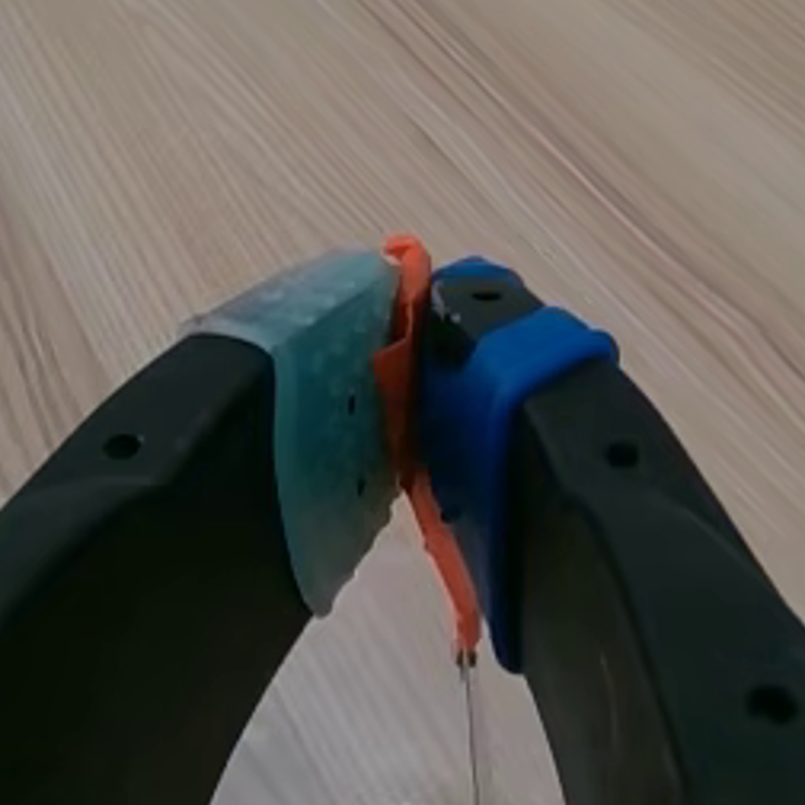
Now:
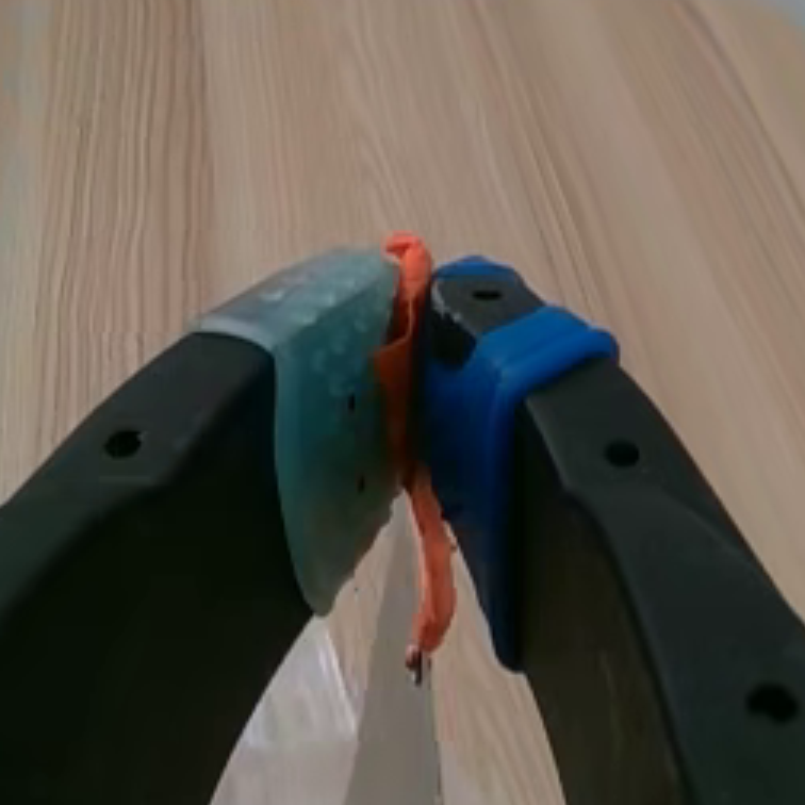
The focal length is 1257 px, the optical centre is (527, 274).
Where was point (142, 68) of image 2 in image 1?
out of view
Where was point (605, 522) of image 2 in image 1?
on the gripper
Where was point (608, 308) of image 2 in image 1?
[483, 60]
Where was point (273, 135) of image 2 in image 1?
[12, 23]
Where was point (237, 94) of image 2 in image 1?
out of view
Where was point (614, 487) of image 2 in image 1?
on the gripper
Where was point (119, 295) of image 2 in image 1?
out of view
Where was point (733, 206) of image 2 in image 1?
out of view
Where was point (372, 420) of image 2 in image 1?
on the gripper
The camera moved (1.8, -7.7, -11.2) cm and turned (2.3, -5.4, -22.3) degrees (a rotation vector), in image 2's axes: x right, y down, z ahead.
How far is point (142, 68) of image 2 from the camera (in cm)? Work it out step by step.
Match in image 1: out of view, so can't triangulate
Depth by eye ≈ 67.7 cm
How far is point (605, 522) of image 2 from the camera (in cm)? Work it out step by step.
Match in image 1: it moves with the camera, so can't triangulate
Depth by eye ≈ 8.1 cm
